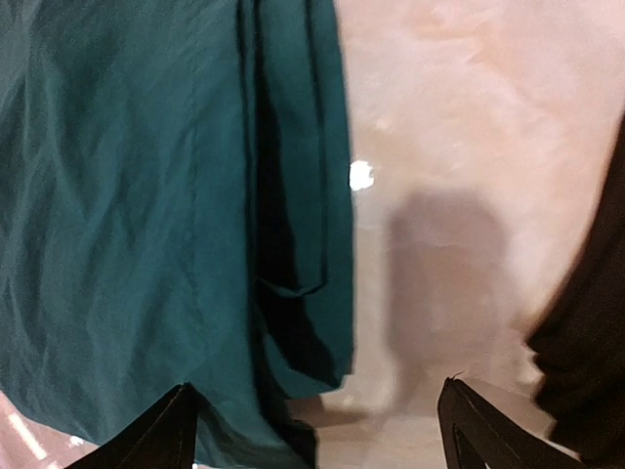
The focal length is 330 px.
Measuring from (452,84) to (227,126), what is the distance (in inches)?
3.01

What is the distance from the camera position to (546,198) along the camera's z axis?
0.301 ft

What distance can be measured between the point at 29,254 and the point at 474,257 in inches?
7.60

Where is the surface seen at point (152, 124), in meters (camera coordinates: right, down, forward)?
(-0.062, -0.042, 0.113)

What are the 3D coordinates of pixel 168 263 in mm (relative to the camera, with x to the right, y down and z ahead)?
(-51, 10, 109)

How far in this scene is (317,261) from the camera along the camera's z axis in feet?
0.340

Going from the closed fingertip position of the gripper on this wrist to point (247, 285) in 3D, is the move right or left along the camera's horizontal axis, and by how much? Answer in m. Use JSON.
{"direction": "left", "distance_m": 0.021}

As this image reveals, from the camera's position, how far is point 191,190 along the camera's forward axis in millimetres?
107

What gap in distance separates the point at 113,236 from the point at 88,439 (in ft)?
0.361

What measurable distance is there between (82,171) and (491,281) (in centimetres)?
16.4

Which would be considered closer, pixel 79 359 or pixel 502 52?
pixel 502 52

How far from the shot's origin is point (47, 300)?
122mm

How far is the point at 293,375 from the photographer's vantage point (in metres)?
0.104

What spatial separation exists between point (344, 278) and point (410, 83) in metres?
0.069

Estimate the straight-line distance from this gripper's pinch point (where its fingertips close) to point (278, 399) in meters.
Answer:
0.016

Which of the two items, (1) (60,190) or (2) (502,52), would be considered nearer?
(2) (502,52)

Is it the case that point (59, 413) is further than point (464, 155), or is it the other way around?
point (59, 413)

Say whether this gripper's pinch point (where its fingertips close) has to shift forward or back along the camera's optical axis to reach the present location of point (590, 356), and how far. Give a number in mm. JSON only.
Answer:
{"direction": "back", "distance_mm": 18}

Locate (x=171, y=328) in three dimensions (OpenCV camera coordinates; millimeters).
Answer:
(-51, 34, 109)

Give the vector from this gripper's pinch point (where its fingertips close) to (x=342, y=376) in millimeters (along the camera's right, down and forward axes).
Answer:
(9, -3, 16)

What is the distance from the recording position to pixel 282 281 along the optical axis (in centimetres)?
10.4

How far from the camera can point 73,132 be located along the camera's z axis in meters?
0.119

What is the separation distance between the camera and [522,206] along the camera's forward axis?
0.094m

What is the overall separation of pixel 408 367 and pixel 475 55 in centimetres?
11.1

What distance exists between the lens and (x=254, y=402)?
0.309 feet
